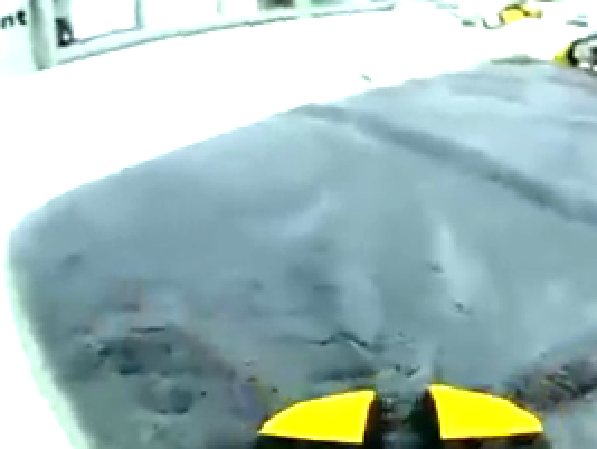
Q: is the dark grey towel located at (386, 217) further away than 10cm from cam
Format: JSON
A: {"answer": true}
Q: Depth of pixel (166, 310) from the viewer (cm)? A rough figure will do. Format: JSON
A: {"answer_cm": 16}
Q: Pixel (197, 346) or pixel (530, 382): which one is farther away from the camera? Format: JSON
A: {"answer": "pixel (197, 346)"}
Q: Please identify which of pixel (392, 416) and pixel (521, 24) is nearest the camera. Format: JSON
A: {"answer": "pixel (392, 416)"}
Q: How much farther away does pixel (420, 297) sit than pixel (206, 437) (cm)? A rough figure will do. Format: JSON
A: {"answer_cm": 4}
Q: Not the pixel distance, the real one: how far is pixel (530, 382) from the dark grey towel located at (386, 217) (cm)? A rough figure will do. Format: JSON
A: {"answer_cm": 11}
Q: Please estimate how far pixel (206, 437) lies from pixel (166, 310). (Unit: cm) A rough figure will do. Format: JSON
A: {"answer_cm": 6}
